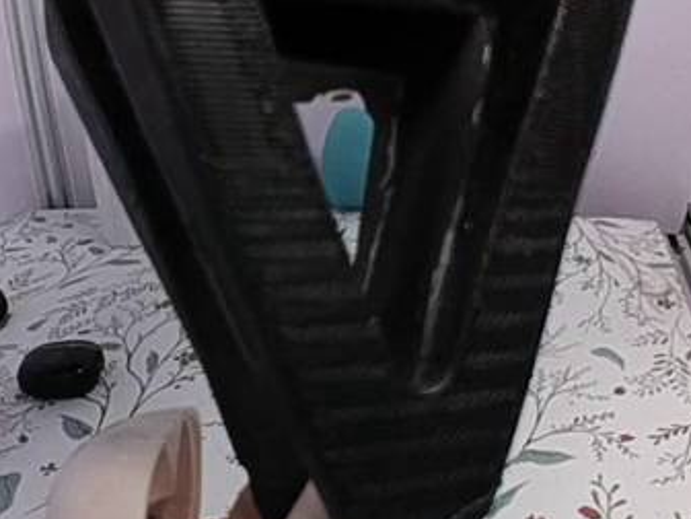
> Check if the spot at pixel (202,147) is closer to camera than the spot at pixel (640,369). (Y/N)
Y.
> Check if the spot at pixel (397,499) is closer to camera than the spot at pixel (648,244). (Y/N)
Y.
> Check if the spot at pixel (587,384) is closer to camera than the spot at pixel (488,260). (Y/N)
N.
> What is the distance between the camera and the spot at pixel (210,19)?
5.3 centimeters.
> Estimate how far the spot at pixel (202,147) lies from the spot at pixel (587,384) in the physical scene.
35.9 centimeters.
